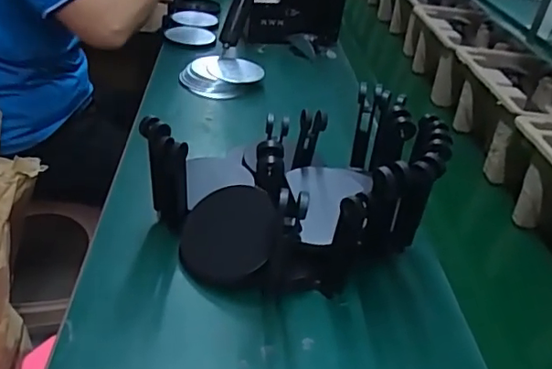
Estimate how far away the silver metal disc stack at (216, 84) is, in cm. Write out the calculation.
Opposite edges: (180, 72), (259, 82)
Actual span ≈ 12.9 cm
Span in the image = √((259 - 180)² + (82 - 72)²) = 80 px
Focal length ≈ 540 px
Depth = focal length · actual span / span in the image = 540 · 12.9 / 80 = 87.1 cm
